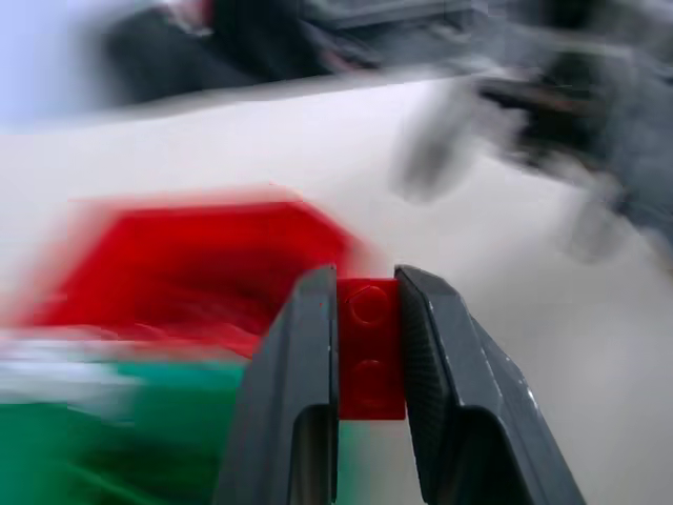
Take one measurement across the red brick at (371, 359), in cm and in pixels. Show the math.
True span ~ 2.9 cm
Edge pixels: (369, 278), (373, 419)
Span in pixels = sqrt((373 - 369)**2 + (419 - 278)**2) = 141 px
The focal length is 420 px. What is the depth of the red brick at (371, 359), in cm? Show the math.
Distance = focal length * true span / span in pixels = 420 * 2.9 / 141 = 8.6 cm
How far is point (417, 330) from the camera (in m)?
0.074
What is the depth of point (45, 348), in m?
0.186
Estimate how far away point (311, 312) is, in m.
0.072
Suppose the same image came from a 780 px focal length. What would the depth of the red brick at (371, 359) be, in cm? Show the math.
Distance = focal length * true span / span in pixels = 780 * 2.9 / 141 = 16.0 cm
